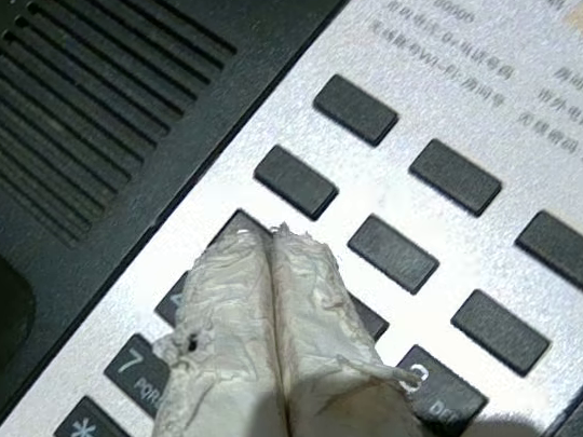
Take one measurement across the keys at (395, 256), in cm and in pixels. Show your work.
Real span ≈ 1.5 cm
Endpoints: (358, 229), (428, 280)
Span in the image = sqrt((428 - 358)^2 + (280 - 229)^2) = 87 px
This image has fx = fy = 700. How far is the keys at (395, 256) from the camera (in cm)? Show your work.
Depth = focal length * real span / span in the image = 700 * 1.5 / 87 = 12.1 cm
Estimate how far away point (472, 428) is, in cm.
11.6
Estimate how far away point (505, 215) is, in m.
0.121
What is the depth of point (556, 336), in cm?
11.5
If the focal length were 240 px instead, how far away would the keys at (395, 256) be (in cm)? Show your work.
Depth = focal length * real span / span in the image = 240 * 1.5 / 87 = 4.1 cm
